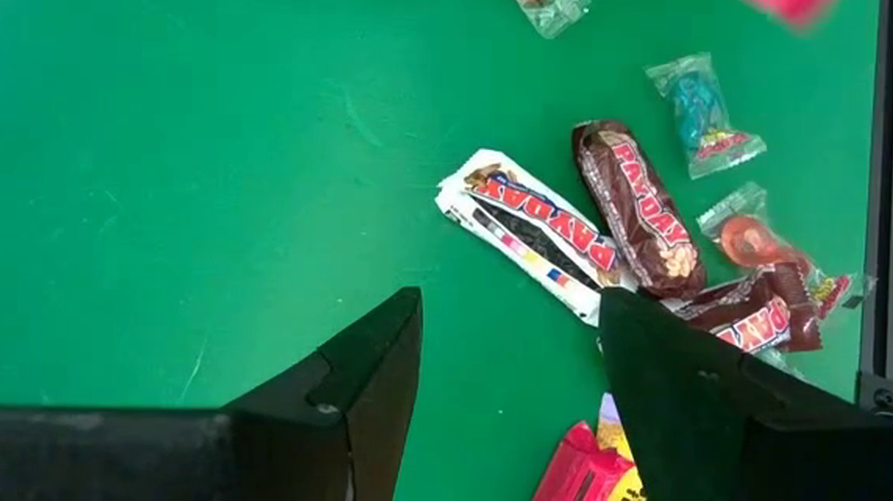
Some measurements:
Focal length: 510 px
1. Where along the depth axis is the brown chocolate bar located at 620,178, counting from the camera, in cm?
23.9 cm
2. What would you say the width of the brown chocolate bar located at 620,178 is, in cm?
3.3 cm
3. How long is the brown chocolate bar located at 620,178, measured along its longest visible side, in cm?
9.3 cm
